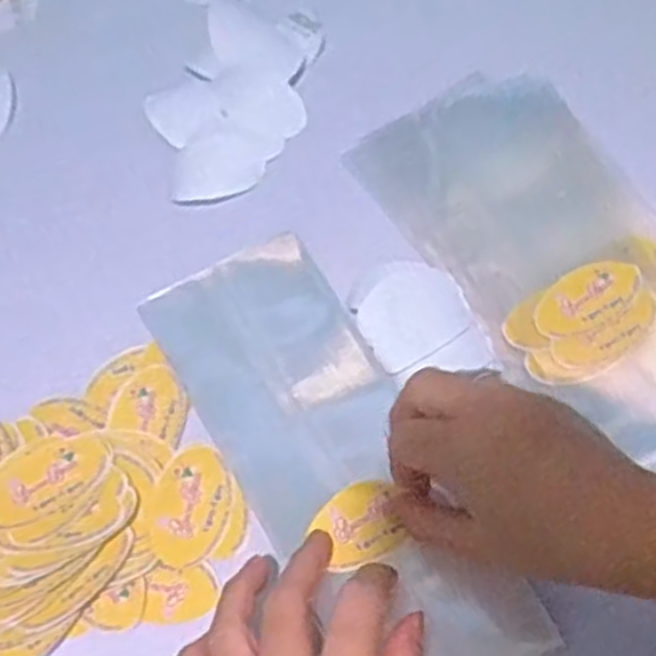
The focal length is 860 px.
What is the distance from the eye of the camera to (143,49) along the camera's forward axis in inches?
23.65

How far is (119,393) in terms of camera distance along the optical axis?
1.594ft

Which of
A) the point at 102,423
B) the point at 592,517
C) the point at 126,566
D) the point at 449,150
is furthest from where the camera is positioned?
the point at 449,150

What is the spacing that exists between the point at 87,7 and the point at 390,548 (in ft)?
1.387

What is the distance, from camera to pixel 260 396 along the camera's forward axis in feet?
1.477

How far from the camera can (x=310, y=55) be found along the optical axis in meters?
0.592

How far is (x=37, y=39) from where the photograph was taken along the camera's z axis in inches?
24.62

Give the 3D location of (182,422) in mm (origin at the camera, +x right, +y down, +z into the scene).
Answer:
(-75, 52, 472)

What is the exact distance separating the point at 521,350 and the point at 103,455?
0.729 ft

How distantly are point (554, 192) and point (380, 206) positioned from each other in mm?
104

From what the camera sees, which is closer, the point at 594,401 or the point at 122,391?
the point at 594,401

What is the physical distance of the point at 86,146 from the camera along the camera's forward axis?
57.3 centimetres

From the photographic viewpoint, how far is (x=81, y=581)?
1.391 ft

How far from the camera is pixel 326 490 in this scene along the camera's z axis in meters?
0.421

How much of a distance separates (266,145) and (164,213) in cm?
7.4

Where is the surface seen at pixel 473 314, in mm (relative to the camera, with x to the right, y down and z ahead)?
(80, -7, 476)

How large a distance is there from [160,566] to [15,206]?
0.250 meters

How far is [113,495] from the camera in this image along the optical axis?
0.445 m

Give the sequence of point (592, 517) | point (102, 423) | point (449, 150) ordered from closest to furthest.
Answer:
point (592, 517), point (102, 423), point (449, 150)

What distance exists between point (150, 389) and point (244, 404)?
63mm

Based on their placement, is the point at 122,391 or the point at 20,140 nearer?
the point at 122,391

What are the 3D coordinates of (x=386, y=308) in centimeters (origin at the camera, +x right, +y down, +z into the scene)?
(3.3, -1.0, 48.4)

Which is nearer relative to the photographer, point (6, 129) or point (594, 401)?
point (594, 401)
